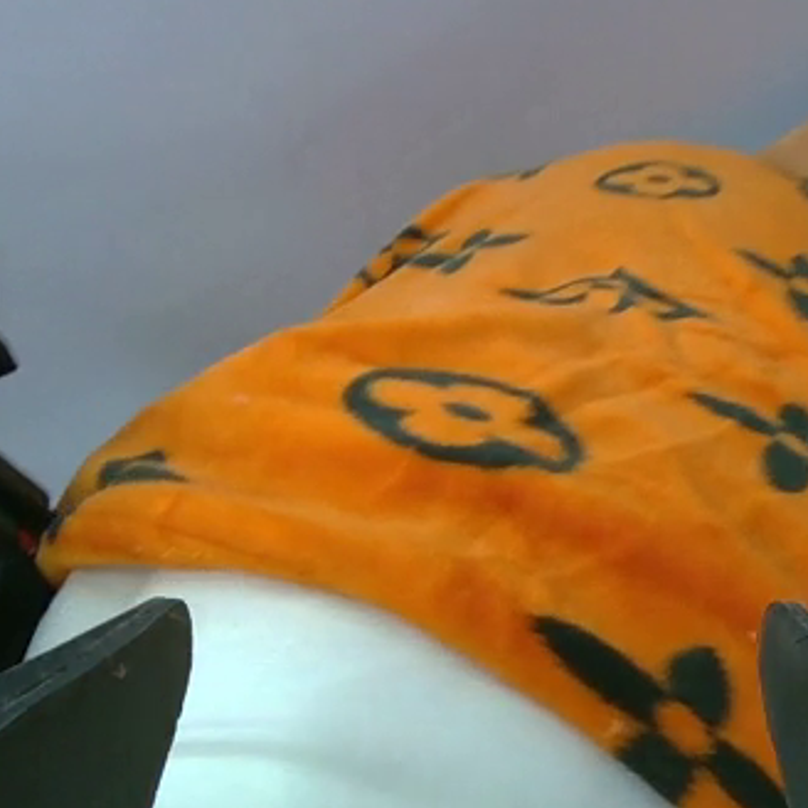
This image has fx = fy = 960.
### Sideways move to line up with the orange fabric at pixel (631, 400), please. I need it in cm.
4.2 to the right

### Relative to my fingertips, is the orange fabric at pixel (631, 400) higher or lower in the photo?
higher

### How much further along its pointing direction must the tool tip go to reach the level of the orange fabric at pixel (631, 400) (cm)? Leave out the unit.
12.7

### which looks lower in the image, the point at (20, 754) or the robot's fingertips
the point at (20, 754)

